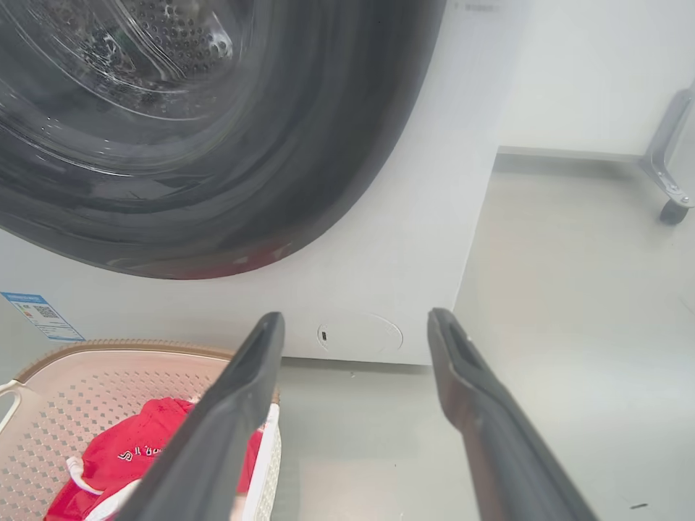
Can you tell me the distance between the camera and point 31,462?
0.346m

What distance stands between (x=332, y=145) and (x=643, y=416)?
460mm

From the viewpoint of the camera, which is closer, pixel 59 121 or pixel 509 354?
pixel 59 121

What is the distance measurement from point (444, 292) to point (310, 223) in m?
0.174

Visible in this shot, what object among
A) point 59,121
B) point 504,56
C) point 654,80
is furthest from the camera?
point 654,80

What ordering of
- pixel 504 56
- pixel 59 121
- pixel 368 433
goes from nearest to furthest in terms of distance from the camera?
pixel 504 56
pixel 59 121
pixel 368 433

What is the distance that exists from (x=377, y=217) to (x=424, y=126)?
8.7cm

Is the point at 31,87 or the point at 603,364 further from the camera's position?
the point at 603,364

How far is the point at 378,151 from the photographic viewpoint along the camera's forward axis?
232 millimetres

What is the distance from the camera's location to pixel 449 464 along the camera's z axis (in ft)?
1.285

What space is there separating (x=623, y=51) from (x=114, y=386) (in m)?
1.007

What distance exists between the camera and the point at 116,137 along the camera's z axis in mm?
327

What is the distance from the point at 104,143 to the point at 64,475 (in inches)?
14.54

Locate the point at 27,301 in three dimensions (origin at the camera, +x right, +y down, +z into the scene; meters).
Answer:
(-0.422, 0.053, 0.456)

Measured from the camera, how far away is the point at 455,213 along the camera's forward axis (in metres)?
0.306

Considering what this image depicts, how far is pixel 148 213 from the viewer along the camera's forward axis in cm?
34.2

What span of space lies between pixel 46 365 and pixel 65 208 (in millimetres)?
172

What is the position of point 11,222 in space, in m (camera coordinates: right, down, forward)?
(-0.303, -0.035, 0.316)

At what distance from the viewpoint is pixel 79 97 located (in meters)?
0.311

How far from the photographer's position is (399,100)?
21.0 cm

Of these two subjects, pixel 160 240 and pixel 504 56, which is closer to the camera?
pixel 504 56

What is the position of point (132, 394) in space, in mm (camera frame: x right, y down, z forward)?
(-268, 166, 429)

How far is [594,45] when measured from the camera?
67.1 cm
